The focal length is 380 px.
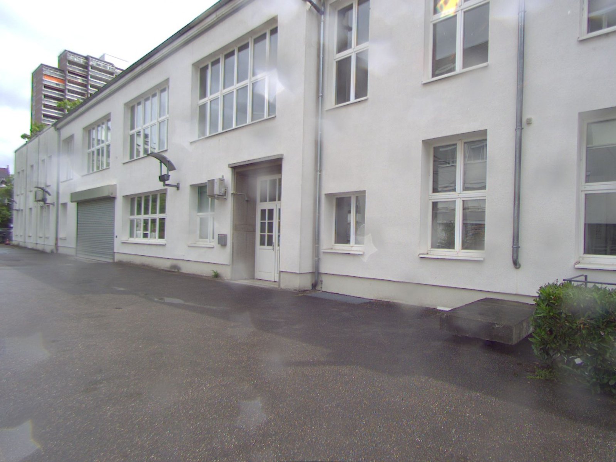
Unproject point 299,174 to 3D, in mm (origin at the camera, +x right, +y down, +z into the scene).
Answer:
(-216, -1413, 9859)

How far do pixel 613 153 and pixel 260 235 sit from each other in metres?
9.35

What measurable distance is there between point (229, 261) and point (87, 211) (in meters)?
13.9

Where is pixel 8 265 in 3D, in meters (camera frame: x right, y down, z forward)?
(-11.35, 1.26, 14.65)

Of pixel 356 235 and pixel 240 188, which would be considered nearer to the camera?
pixel 356 235

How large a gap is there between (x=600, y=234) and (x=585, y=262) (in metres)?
3.11

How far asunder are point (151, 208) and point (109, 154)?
3.22 m

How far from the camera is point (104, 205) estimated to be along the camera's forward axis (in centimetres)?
1988

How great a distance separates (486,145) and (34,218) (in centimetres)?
3419

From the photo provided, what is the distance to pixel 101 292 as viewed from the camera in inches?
363

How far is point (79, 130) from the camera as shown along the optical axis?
914 inches

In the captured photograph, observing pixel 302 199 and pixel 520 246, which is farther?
pixel 302 199

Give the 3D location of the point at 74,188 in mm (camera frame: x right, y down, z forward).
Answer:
(-14353, -2501, 23759)

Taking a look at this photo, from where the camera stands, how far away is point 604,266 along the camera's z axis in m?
5.82

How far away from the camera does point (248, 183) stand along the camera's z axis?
40.4 feet

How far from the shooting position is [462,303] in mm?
6493

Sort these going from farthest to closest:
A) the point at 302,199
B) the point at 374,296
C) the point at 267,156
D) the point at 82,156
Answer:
the point at 82,156
the point at 267,156
the point at 302,199
the point at 374,296

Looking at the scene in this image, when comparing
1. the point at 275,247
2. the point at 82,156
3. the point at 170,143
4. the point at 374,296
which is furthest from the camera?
the point at 82,156

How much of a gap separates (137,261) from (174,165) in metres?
5.08

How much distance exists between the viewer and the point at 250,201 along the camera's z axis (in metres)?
12.4

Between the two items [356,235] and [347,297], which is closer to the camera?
[347,297]

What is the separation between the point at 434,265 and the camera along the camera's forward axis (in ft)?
25.6

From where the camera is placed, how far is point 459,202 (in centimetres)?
784
